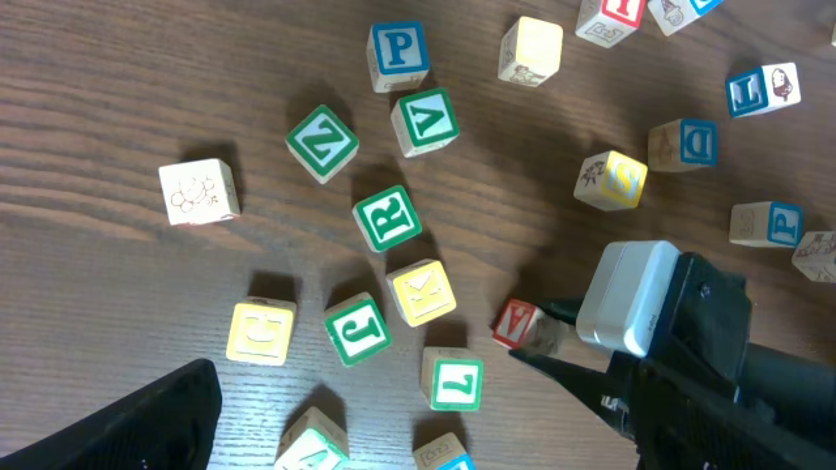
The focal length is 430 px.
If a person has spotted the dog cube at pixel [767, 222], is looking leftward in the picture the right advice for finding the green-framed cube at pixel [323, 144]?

yes

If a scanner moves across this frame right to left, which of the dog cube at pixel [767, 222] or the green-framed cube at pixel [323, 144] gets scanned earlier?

the dog cube

